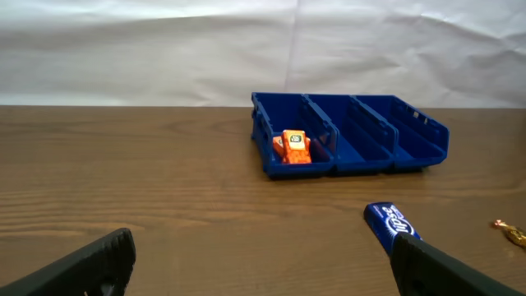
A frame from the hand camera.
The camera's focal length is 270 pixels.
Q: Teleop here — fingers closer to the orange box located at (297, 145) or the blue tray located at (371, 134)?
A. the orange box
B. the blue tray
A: A
